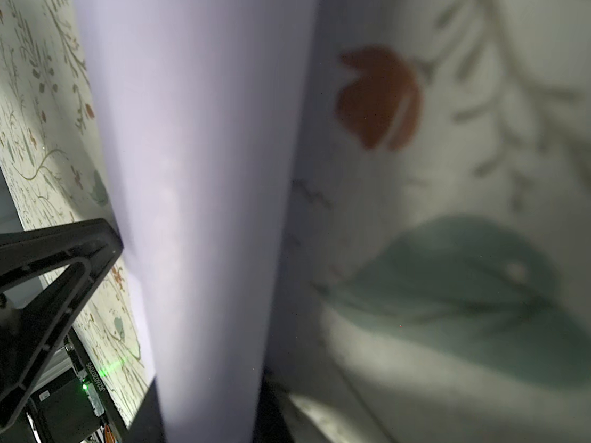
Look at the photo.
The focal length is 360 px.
The estimated depth of pixel (342, 355) from the camera is 68 millimeters.
Seen from the camera, pixel (414, 39) lies at a depth of 39 millimeters.
Pixel (62, 111) and pixel (542, 384) differ in depth, and the closer of them is pixel (542, 384).
